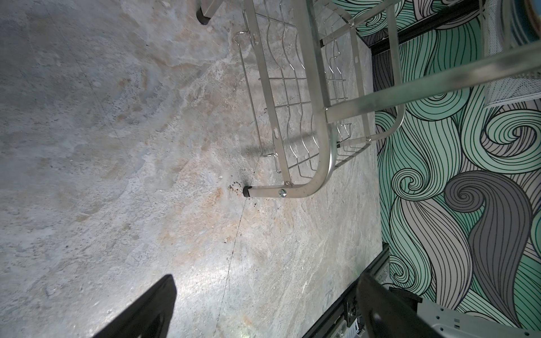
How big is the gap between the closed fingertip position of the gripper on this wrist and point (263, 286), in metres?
0.242

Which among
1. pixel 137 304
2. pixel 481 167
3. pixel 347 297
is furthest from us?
pixel 481 167

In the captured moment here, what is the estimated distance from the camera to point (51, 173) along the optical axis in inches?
6.05

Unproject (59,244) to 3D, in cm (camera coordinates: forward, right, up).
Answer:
(15.5, -17.0, -5.4)

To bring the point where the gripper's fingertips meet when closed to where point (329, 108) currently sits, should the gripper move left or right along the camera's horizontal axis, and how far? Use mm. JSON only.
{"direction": "right", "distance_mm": 51}

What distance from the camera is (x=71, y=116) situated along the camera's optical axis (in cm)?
16.3

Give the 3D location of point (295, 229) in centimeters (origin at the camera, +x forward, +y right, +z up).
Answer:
(36.4, 5.4, -10.0)

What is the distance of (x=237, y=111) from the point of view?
283mm

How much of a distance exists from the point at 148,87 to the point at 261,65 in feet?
0.406

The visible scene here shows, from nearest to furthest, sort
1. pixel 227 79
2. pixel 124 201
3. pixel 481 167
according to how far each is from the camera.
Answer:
pixel 124 201 → pixel 227 79 → pixel 481 167

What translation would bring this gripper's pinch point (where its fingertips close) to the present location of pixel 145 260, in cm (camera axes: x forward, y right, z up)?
(10.2, -12.4, -3.3)

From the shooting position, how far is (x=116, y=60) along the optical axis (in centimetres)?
18.6

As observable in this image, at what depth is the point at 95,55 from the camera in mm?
175

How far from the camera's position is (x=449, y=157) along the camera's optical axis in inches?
24.75

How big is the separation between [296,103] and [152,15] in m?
0.253

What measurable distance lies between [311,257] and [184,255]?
267 millimetres

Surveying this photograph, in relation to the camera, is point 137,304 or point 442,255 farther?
point 442,255

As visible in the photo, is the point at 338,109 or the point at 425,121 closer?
the point at 338,109

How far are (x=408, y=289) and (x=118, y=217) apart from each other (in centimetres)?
95.7

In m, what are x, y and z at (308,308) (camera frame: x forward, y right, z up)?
(0.383, 0.084, -0.255)

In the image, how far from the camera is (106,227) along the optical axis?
6.93 inches

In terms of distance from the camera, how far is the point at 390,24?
34.0cm

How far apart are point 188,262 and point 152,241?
1.91 inches

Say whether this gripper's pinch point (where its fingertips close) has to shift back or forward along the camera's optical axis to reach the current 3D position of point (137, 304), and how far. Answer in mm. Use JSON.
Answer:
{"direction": "back", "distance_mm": 23}

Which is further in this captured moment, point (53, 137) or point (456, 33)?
point (456, 33)

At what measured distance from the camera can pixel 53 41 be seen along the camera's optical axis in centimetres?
15.7

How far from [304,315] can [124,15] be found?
499mm
